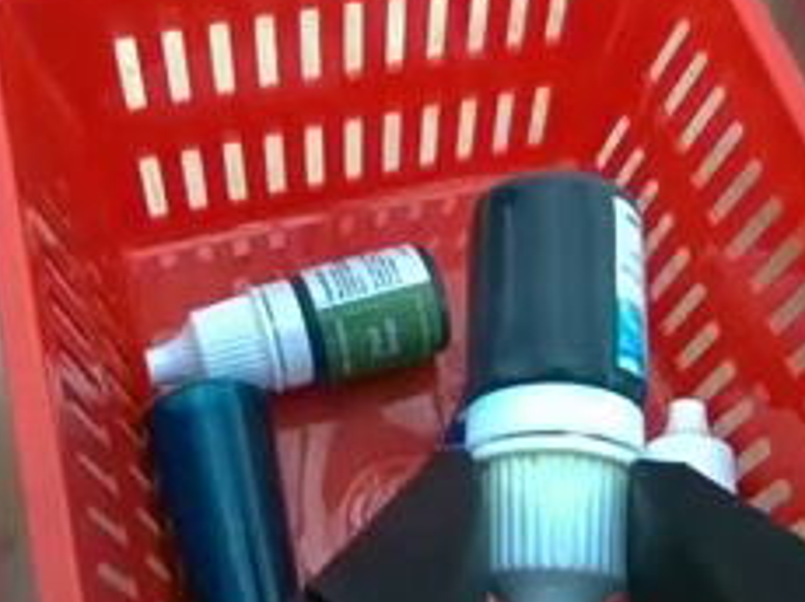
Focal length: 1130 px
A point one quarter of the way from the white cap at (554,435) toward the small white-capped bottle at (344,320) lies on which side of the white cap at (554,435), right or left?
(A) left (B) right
(A) left
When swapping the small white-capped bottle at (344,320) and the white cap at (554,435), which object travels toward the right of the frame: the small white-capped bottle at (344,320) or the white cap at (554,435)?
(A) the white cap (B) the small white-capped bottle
(B) the small white-capped bottle
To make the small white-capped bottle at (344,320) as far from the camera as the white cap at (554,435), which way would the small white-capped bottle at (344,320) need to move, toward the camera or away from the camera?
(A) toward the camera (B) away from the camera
(A) toward the camera
